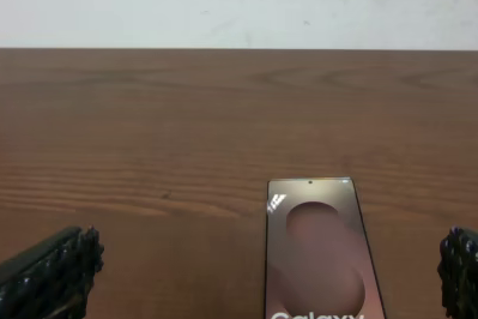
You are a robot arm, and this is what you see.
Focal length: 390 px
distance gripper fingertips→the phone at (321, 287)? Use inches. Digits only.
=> 7.6
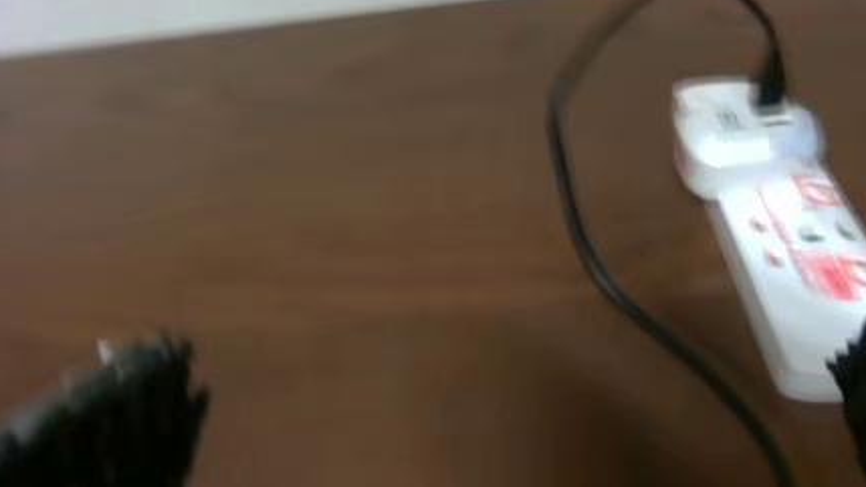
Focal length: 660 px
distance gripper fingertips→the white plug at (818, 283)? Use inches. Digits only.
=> 9.6
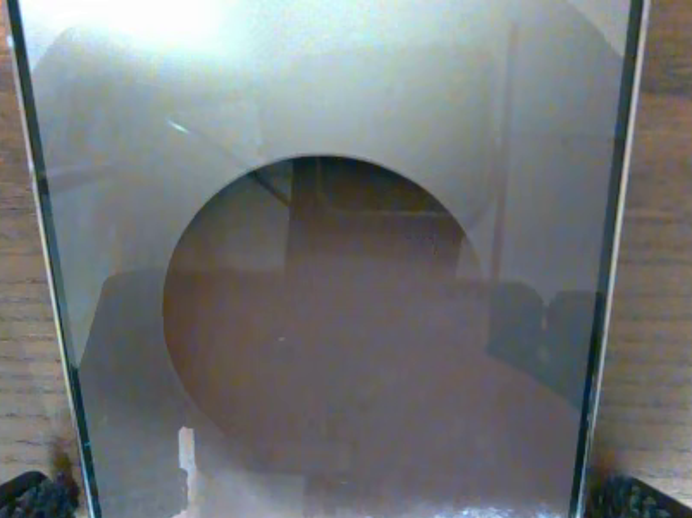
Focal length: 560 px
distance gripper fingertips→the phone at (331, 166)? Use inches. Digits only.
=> 2.2
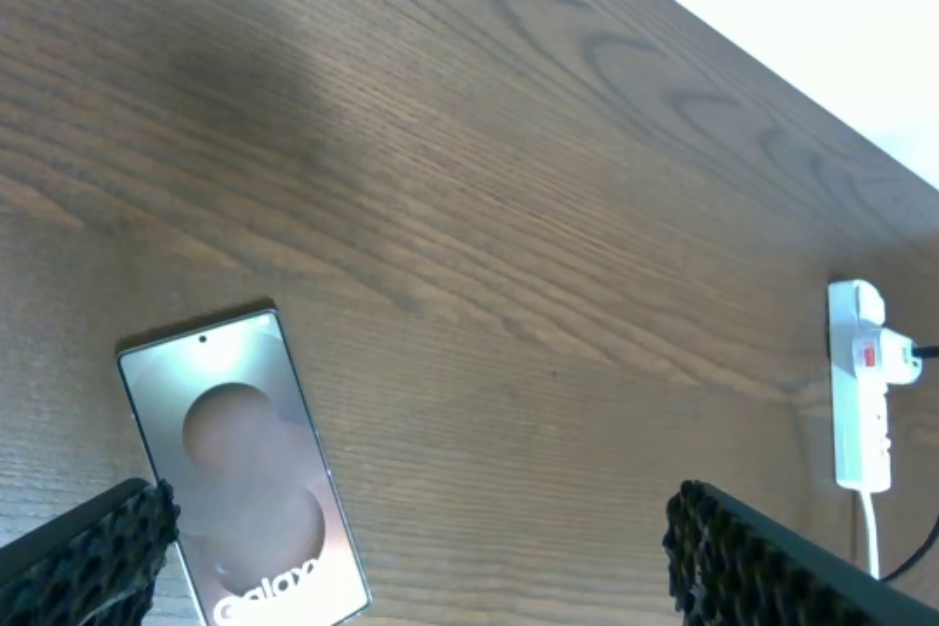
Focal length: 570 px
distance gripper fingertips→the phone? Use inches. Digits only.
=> 7.9
